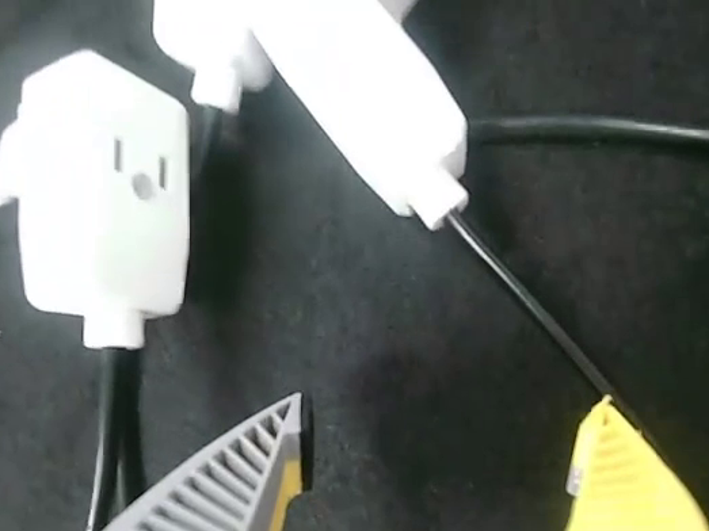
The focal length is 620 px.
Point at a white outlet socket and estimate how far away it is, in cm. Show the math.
Pixel: (102, 203)
Edges: (34, 304), (164, 92)
Size in the image = sqrt((164 - 34)^2 + (304 - 92)^2) = 249 px
Real size ≈ 5.2 cm
Depth = focal length * real size / size in the image = 620 * 5.2 / 249 = 12.9 cm
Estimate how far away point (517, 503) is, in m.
0.126
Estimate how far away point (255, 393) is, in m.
0.144
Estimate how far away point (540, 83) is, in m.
0.129
